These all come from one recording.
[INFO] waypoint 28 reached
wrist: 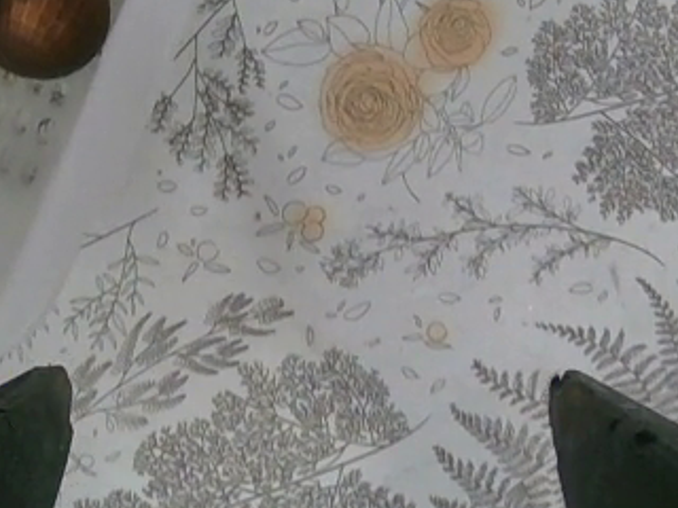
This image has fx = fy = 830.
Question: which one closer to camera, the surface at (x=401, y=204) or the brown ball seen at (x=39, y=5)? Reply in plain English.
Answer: The brown ball seen at (x=39, y=5) is nearer.

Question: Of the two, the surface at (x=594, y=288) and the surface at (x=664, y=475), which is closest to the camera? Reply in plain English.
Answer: That would be the surface at (x=664, y=475).

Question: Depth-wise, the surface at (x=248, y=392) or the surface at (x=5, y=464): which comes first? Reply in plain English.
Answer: Pretty sure it's the surface at (x=5, y=464).

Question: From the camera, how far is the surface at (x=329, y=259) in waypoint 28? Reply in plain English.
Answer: I'd say 32 centimetres.

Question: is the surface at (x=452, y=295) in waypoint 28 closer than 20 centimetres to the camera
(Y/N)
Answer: N

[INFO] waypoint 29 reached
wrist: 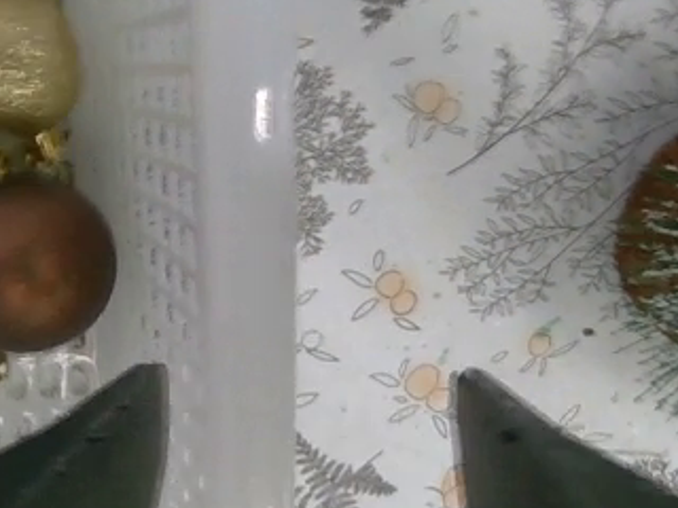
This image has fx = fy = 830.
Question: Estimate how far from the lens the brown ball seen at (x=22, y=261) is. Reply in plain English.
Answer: I'd say 21 centimetres.

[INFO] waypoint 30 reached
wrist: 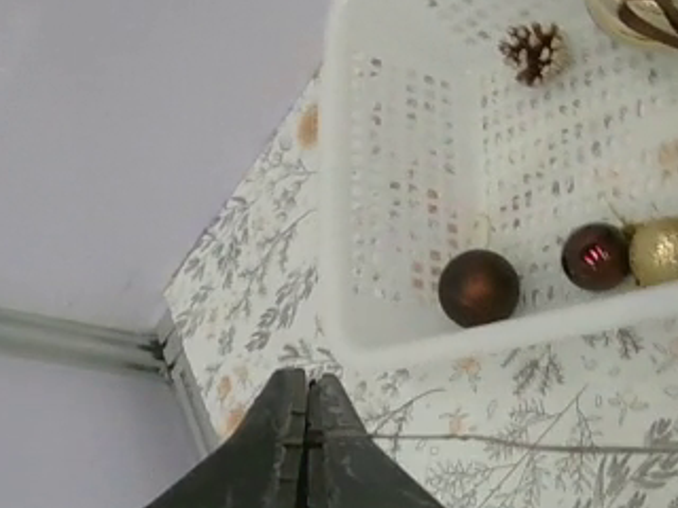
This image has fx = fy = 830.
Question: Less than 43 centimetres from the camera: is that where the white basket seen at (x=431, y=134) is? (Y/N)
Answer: N

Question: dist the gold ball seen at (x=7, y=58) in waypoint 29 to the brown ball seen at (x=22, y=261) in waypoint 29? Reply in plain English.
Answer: I'd say 5 centimetres.

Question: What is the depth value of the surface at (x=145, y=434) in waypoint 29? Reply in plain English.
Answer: Estimated at 13 centimetres.

